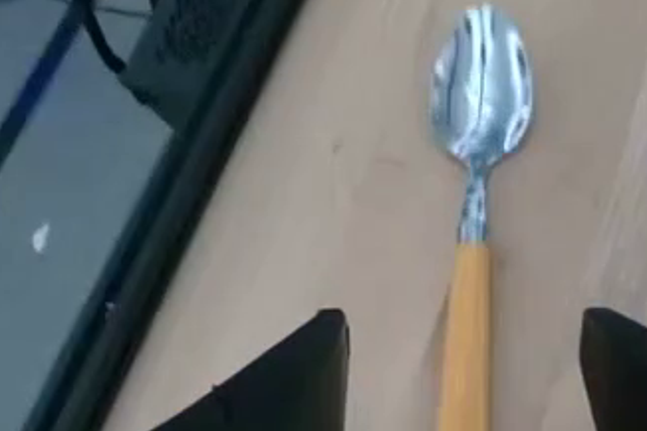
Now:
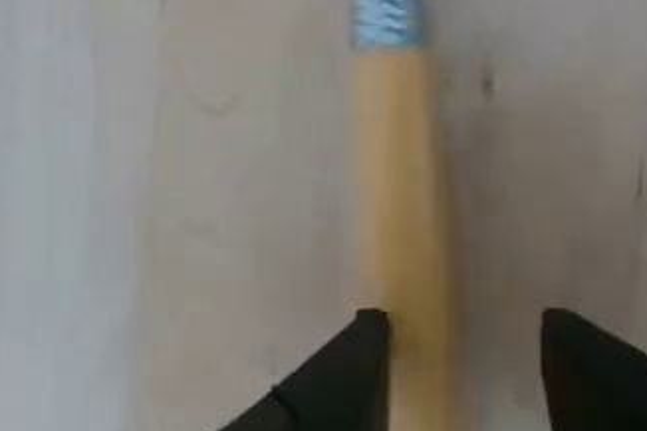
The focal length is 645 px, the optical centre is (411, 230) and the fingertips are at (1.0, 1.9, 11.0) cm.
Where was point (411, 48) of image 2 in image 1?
[482, 243]
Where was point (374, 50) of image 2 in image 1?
[466, 243]
